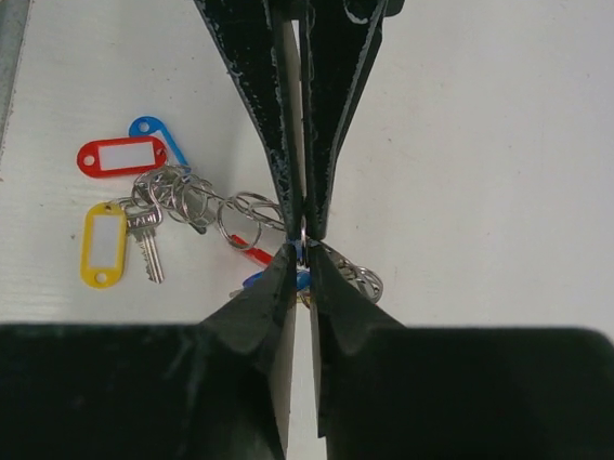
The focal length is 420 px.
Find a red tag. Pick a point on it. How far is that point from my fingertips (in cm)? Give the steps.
Where the fingertips would meet: at (302, 253), depth ≈ 14.9 cm
Red tag: at (128, 156), depth ≈ 25.0 cm
Ahead = object depth - fingertip depth = 25.0 - 14.9 = 10.1 cm
Right of the fingertips ≈ -10.5 cm
Down from the fingertips ≈ -4.6 cm
Total distance = sqrt(ahead^2 + right^2 + down^2) = sqrt(10.1^2 + (-10.5)^2 + (-4.6)^2) = 15.3 cm
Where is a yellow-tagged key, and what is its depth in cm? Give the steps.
Position in the image: (102, 265)
Opposite edges: (99, 288), (108, 203)
Size in the image = sqrt((108 - 99)^2 + (288 - 203)^2) = 85 px
Real size ≈ 4.9 cm
Distance = focal length * real size / size in the image = 420 * 4.9 / 85 = 24.2 cm
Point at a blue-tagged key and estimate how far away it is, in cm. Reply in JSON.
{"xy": [145, 125], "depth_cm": 25.7}
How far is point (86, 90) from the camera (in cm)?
24.3
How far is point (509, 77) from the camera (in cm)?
41.4
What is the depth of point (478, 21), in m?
0.400
